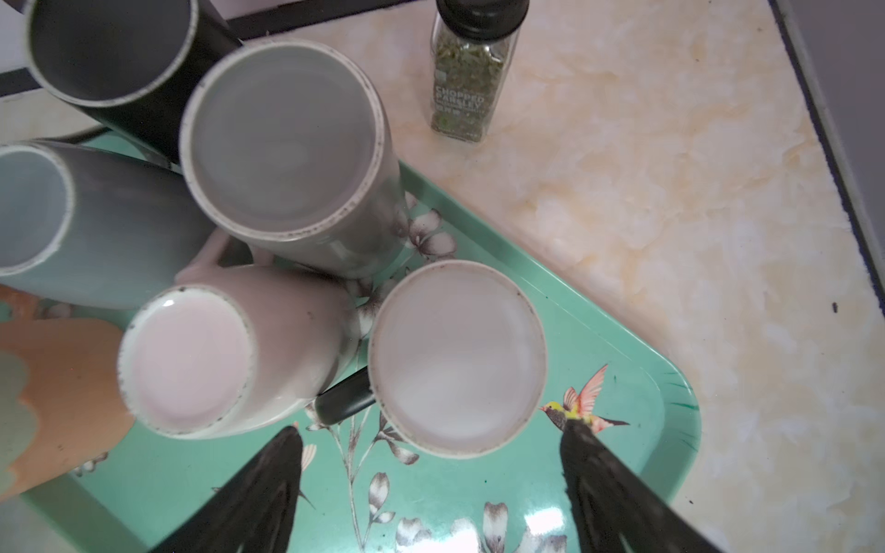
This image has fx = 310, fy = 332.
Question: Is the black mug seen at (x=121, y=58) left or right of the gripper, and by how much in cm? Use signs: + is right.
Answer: -13.4

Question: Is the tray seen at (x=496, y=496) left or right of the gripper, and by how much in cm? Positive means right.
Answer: +4.6

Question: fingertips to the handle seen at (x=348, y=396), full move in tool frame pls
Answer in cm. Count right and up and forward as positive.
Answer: -3.7, -3.3, +4.4

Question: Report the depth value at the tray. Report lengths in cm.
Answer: 20.6

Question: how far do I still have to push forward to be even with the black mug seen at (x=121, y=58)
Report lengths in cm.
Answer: 10.0

